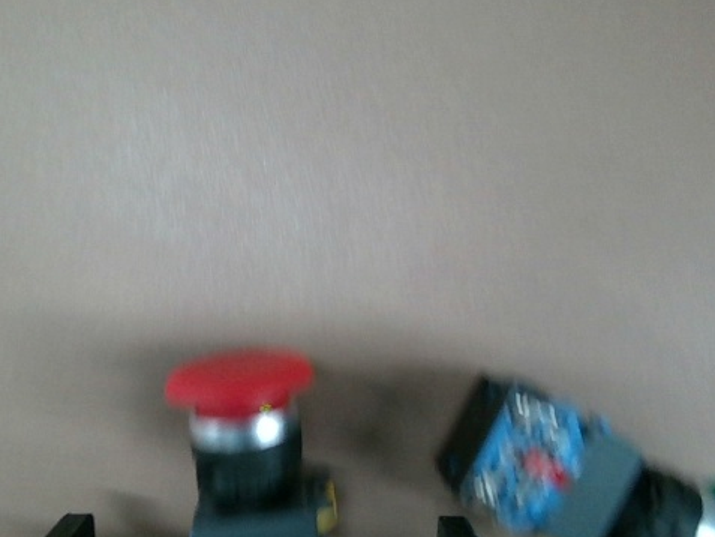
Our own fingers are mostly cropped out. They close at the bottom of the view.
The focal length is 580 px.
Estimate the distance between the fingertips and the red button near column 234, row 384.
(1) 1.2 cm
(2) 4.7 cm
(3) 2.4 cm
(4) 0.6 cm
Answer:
2
